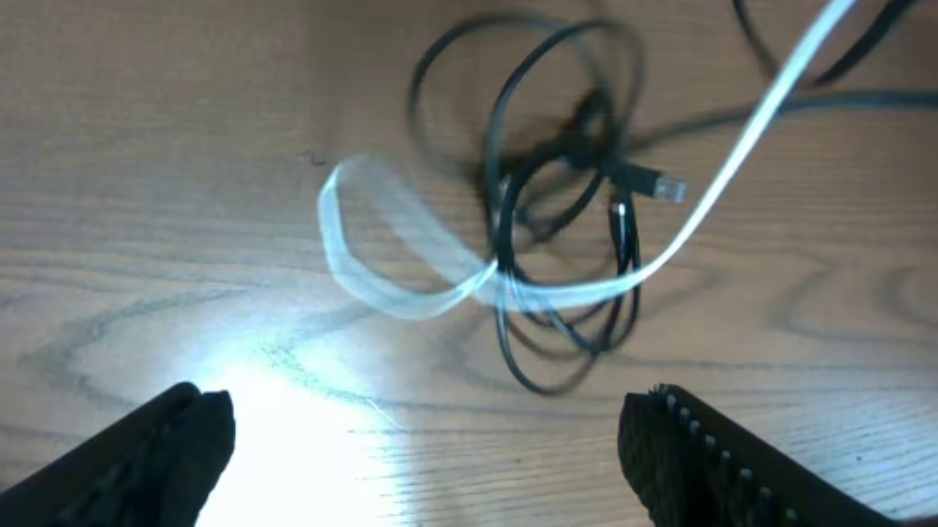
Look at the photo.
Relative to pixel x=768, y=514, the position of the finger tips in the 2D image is higher.
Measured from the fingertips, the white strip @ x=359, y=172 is 9.4 inches away.
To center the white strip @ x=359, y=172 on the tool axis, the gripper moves 1.5 inches to the left and 2.0 inches down.
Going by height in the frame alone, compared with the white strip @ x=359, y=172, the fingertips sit lower.
